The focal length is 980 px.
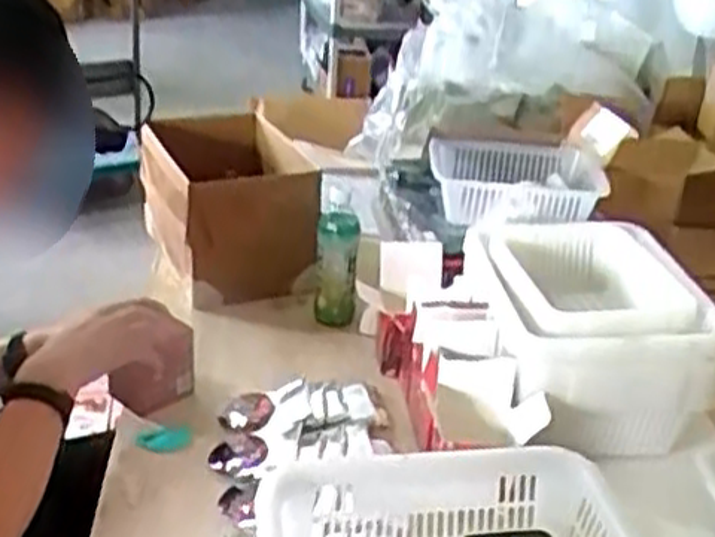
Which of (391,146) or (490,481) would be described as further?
(391,146)

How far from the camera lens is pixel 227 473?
1203mm

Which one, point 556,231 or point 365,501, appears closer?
point 365,501

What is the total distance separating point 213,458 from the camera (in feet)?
4.038

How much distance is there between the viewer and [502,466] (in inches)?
31.76

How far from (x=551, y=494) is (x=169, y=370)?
2.014ft

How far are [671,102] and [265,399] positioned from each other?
1059 millimetres

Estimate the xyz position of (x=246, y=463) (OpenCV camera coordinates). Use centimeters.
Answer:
(-13.7, 24.0, 121.1)

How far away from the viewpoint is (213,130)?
189.0cm

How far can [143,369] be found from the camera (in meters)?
1.244

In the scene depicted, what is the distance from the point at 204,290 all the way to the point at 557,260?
55.3 cm

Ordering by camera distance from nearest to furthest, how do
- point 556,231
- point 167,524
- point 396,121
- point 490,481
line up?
point 490,481 < point 167,524 < point 556,231 < point 396,121

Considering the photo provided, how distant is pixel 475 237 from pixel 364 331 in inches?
9.53

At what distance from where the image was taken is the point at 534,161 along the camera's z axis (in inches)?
63.27

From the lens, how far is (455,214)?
1.502 metres

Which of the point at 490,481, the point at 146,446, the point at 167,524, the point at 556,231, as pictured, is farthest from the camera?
the point at 556,231

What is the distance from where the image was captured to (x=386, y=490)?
79.9 centimetres

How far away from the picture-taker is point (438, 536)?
0.795 metres

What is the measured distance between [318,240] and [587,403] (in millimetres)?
509

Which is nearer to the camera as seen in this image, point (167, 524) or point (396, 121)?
point (167, 524)

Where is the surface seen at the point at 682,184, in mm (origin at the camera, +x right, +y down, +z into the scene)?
(564, -146, 1717)

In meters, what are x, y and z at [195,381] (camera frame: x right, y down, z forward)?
(-0.227, 0.158, 1.374)

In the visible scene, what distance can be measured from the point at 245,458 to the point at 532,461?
51.6 cm
